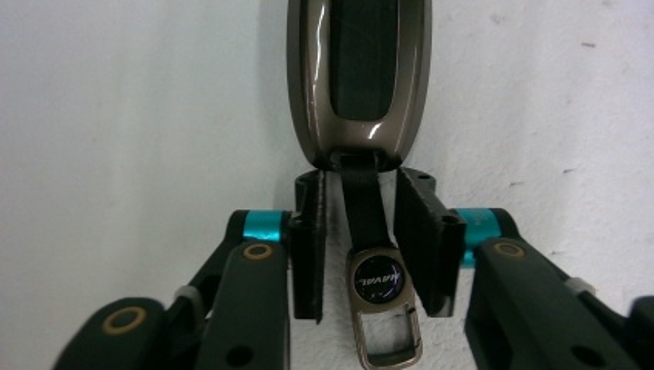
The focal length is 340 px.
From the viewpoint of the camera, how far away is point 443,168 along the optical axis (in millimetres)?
111

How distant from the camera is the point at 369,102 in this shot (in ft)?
0.30

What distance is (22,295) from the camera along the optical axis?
0.351ft

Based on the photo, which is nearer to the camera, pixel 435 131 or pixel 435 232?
pixel 435 232

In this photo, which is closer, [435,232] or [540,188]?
[435,232]

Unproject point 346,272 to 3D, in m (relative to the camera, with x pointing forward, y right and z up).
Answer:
(0.105, 0.006, -0.027)

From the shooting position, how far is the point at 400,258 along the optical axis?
102mm

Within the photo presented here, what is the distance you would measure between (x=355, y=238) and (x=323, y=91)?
44mm

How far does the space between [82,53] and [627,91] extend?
0.584 ft

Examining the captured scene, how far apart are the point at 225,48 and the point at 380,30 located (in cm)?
4.9

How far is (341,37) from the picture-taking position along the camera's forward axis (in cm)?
9.1

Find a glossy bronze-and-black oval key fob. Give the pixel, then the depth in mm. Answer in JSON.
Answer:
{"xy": [358, 79], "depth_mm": 92}

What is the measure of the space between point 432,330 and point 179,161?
10.1 cm

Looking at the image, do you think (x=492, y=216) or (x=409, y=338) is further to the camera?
(x=409, y=338)

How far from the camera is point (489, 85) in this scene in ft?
0.36

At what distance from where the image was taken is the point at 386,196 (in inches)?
4.36

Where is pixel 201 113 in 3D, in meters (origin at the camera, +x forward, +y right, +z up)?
(0.106, -0.040, 0.023)

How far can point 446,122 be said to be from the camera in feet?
0.36
